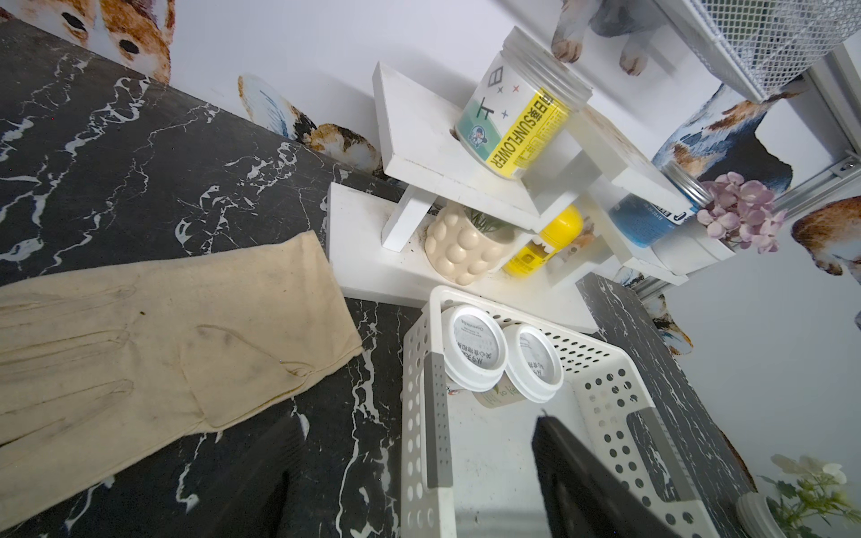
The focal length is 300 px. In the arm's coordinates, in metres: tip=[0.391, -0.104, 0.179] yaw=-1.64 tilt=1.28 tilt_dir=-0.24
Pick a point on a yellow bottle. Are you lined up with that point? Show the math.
Yellow bottle: at (560, 232)
Spot straight below the gripper: (297, 504)
Error right in the picture ≈ 0.246 m
Error up in the picture ≈ 0.282 m
Picture right, in the arm's axes = (cos(yaw), sin(yaw)) = (cos(-1.64), sin(-1.64)) = (-0.069, -0.998)
Picture up, in the arm's axes = (-sin(yaw), cos(yaw)) = (0.998, -0.069)
Move = error right · picture right + error up · picture up = 0.246 · (-0.069, -0.998) + 0.282 · (0.998, -0.069) = (0.264, -0.265) m
Goal = tip + move = (0.391, -0.104) + (0.264, -0.265) = (0.655, -0.369) m
Distance to move = √(0.264² + (-0.265)²) = 0.374 m
Lined up (within 0.02 m)? 0.374 ≥ 0.02, so no
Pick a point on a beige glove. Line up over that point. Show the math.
Beige glove: at (148, 352)
Spot straight below the gripper: (297, 504)
Error right in the picture ≈ -0.117 m
Error up in the picture ≈ 0.066 m
Picture right, in the arm's axes = (cos(yaw), sin(yaw)) = (cos(-1.64), sin(-1.64)) = (-0.069, -0.998)
Picture up, in the arm's axes = (-sin(yaw), cos(yaw)) = (0.998, -0.069)
Move = error right · picture right + error up · picture up = -0.117 · (-0.069, -0.998) + 0.066 · (0.998, -0.069) = (0.074, 0.112) m
Goal = tip + move = (0.391, -0.104) + (0.074, 0.112) = (0.465, 0.008) m
Distance to move = √(0.074² + 0.112²) = 0.134 m
Lined up before the move (within 0.02 m)? 0.134 ≥ 0.02, so no
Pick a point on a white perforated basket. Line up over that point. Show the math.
White perforated basket: at (602, 376)
Spot straight below the gripper: (297, 504)
Error right in the picture ≈ 0.341 m
Error up in the picture ≈ 0.141 m
Picture right, in the arm's axes = (cos(yaw), sin(yaw)) = (cos(-1.64), sin(-1.64)) = (-0.069, -0.998)
Picture up, in the arm's axes = (-sin(yaw), cos(yaw)) = (0.998, -0.069)
Move = error right · picture right + error up · picture up = 0.341 · (-0.069, -0.998) + 0.141 · (0.998, -0.069) = (0.117, -0.350) m
Goal = tip + move = (0.391, -0.104) + (0.117, -0.350) = (0.508, -0.454) m
Distance to move = √(0.117² + (-0.350)²) = 0.369 m
Lined up before the move (within 0.02 m)? 0.369 ≥ 0.02, so no
